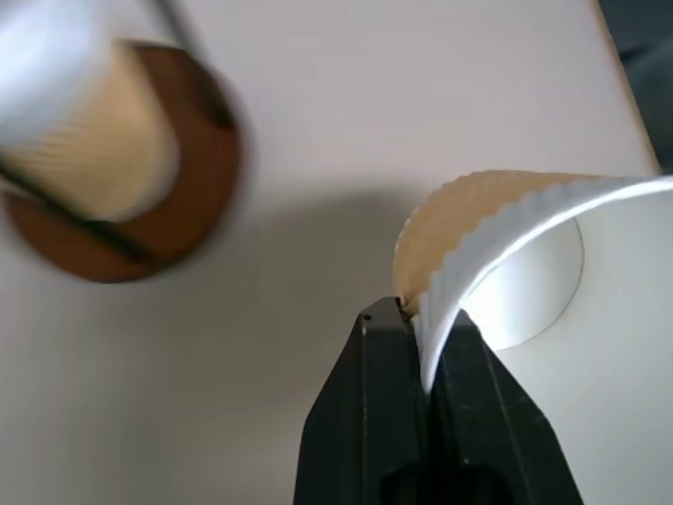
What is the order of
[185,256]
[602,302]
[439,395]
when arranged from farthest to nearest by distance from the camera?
[185,256]
[602,302]
[439,395]

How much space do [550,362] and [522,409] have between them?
0.097 m

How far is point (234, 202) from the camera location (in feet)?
0.734

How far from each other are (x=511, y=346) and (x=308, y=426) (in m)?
0.115

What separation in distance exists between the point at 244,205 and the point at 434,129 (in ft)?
0.289

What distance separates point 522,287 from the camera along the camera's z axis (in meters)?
0.159

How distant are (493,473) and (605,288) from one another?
0.105m

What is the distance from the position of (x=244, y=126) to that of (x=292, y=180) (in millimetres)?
33

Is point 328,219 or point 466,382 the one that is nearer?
point 466,382

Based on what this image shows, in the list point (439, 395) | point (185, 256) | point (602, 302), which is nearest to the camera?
point (439, 395)

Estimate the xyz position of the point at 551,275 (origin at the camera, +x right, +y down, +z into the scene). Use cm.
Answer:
(6.5, 0.7, 15.7)

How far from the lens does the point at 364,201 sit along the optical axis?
0.222 metres

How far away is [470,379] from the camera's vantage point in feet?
0.217

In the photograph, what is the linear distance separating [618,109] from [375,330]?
8.03 inches

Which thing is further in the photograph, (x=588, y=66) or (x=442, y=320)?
(x=588, y=66)

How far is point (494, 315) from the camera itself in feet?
0.529

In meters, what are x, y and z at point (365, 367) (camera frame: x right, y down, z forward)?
(0.004, 0.015, 0.068)

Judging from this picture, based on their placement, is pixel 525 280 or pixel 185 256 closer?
pixel 525 280

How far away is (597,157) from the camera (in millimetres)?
222

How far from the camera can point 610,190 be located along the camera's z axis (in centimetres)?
6.5

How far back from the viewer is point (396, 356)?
0.226 ft

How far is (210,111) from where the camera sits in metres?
0.227

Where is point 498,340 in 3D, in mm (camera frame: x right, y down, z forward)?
(51, 28, 163)
